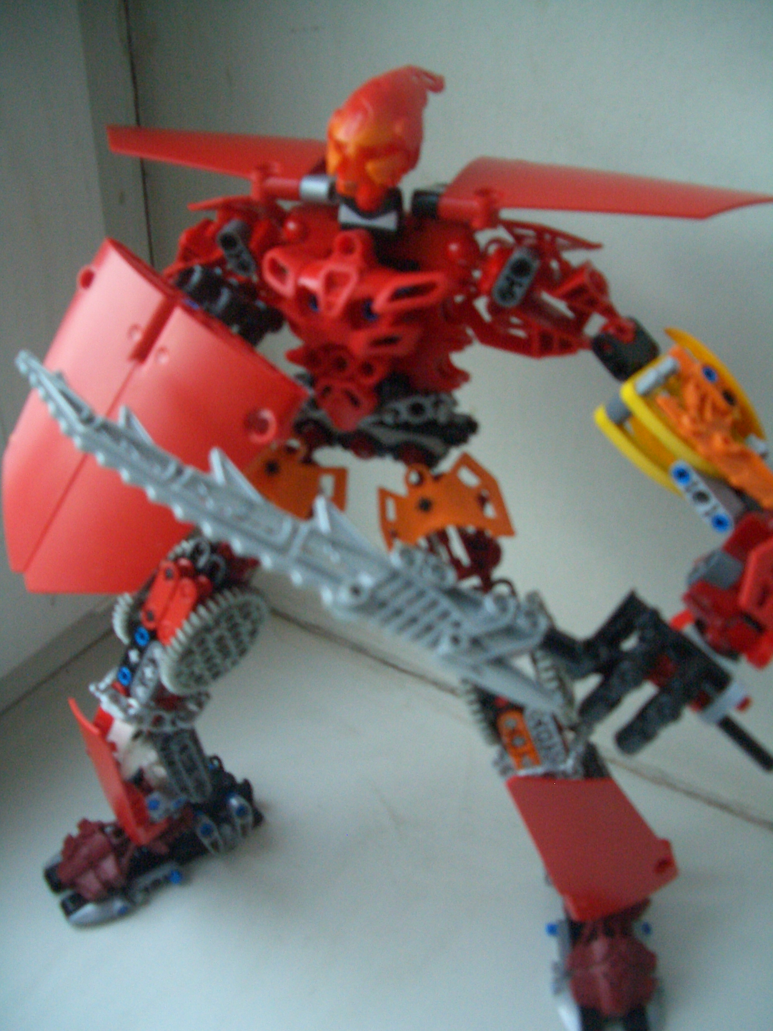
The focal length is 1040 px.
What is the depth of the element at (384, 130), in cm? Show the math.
Edges: (411, 65), (359, 210)
True size ~ 4.1 cm
Apparent size = sqrt((411 - 359)**2 + (210 - 65)**2) = 154 px
Distance = focal length * true size / apparent size = 1040 * 4.1 / 154 = 27.7 cm
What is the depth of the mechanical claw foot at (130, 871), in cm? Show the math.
Edges: (52, 892), (249, 784)
True size ~ 7.6 cm
Apparent size = sqrt((249 - 52)**2 + (892 - 784)**2) = 225 px
Distance = focal length * true size / apparent size = 1040 * 7.6 / 225 = 35.1 cm
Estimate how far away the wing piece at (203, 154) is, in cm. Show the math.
Edges: (109, 146), (323, 161)
True size ~ 6.6 cm
Apparent size = sqrt((323 - 109)**2 + (161 - 146)**2) = 215 px
Distance = focal length * true size / apparent size = 1040 * 6.6 / 215 = 31.9 cm
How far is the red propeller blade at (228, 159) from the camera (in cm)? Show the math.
Edges: (109, 145), (323, 161)
True size ~ 6.6 cm
Apparent size = sqrt((323 - 109)**2 + (161 - 145)**2) = 215 px
Distance = focal length * true size / apparent size = 1040 * 6.6 / 215 = 31.9 cm
